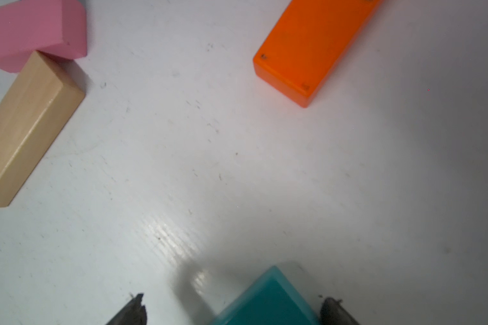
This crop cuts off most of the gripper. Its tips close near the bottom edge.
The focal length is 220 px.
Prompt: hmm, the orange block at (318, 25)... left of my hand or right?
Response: Right.

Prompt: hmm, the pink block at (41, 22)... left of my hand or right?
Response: Left.

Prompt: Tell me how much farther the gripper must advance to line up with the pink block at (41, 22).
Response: 7.5 centimetres.

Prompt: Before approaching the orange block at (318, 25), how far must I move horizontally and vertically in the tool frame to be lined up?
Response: Right by 3.0 centimetres, up by 10.3 centimetres.

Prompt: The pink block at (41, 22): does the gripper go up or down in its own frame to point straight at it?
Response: Up.

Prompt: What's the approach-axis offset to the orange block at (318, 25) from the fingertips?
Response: 3.8 centimetres.

